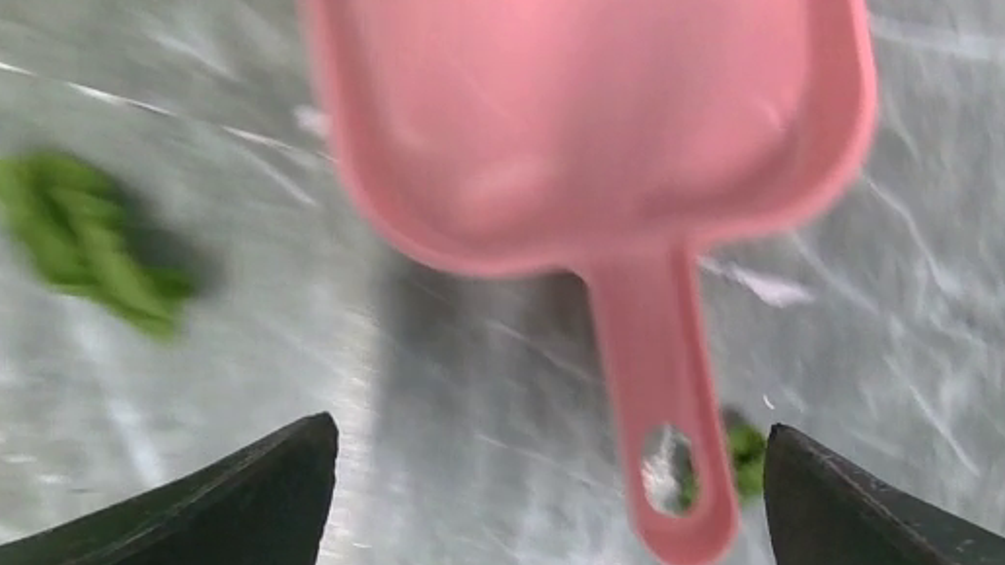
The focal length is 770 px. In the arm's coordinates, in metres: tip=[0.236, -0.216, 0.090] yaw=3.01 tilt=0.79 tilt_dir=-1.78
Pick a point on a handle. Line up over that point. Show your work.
Handle: at (645, 293)
Going straight down, the gripper lands at: (544, 387)
Offset right in the image ~ 0.027 m
Offset up in the image ~ 0.028 m
Image right, in the arm's axes = (cos(yaw), sin(yaw)) = (cos(3.01), sin(3.01)) = (-0.991, 0.131)
Image up, in the arm's axes = (-sin(yaw), cos(yaw)) = (-0.131, -0.991)
Move = offset right * image right + offset up * image up = 0.027 * (-0.991, 0.131) + 0.028 * (-0.131, -0.991) = (-0.030, -0.024) m
Target = tip + move = (0.236, -0.216) + (-0.030, -0.024) = (0.206, -0.240) m
Distance to move = sqrt((-0.030)**2 + (-0.024)**2) = 0.038 m
Lined up before moving (within 0.02 m)? 0.038 >= 0.02, so no
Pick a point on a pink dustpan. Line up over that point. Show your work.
Pink dustpan: at (602, 78)
Going straight down, the gripper lands at: (544, 387)
Offset right in the image ~ 0.017 m
Offset up in the image ~ 0.088 m
Image right, in the arm's axes = (cos(yaw), sin(yaw)) = (cos(3.01), sin(3.01)) = (-0.991, 0.131)
Image up, in the arm's axes = (-sin(yaw), cos(yaw)) = (-0.131, -0.991)
Move = offset right * image right + offset up * image up = 0.017 * (-0.991, 0.131) + 0.088 * (-0.131, -0.991) = (-0.028, -0.085) m
Target = tip + move = (0.236, -0.216) + (-0.028, -0.085) = (0.208, -0.301) m
Distance to move = sqrt((-0.028)**2 + (-0.085)**2) = 0.089 m
Lined up before moving (within 0.02 m)? 0.089 >= 0.02, so no
